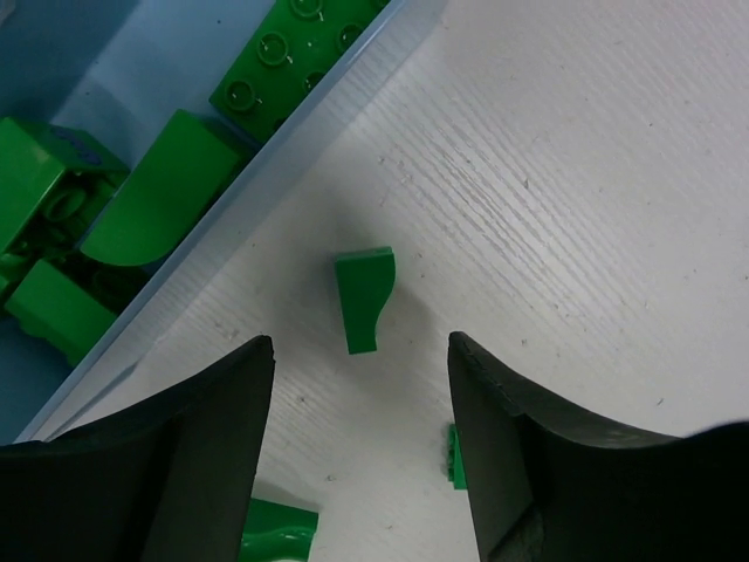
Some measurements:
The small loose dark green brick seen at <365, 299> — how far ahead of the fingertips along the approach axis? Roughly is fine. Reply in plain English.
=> The along-axis distance from the fingertips to the small loose dark green brick seen at <365, 299> works out to 1 centimeter.
